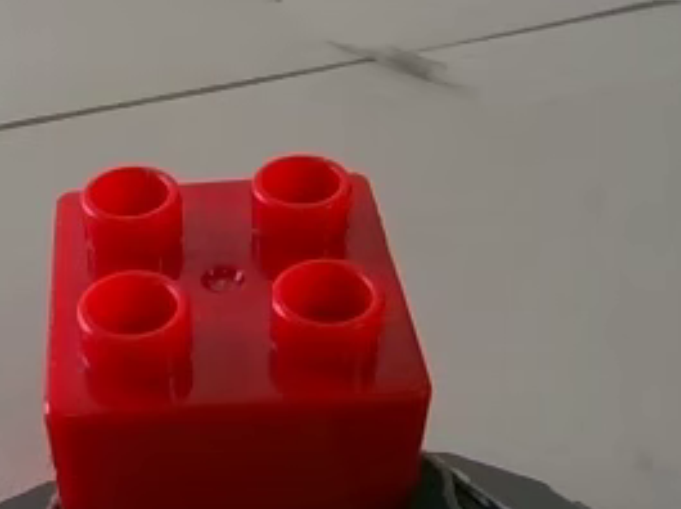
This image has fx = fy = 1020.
What's nearer the camera in this picture, the surface at (237, 1) or the surface at (358, 122)? Tell me briefly.

The surface at (358, 122) sits closer.

The red cube seen at (232, 407) is less than 4.3 centimeters from camera, true? Answer yes or no.

No.

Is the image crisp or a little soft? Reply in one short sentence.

The image is a little soft and low in detail.

What's the depth of the surface at (214, 44) in this frame? Tell me briefly.

That's 20 centimeters.

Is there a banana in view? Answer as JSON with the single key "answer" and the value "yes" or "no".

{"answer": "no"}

How far is the surface at (104, 124) from where the picture was taken? Tell me briefly.

Approximately 17 centimeters.

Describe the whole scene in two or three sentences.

A red toy building block with four hollow round studs on top fills much of the lower left of the view. Behind it is a plain, pale grey surface with a thin dark line running across it and a dark smudge near the line. Some dark parts show at the bottom edge on either side of the block.

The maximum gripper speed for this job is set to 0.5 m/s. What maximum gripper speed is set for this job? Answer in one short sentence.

The maximum gripper speed is 0.5 m/s.

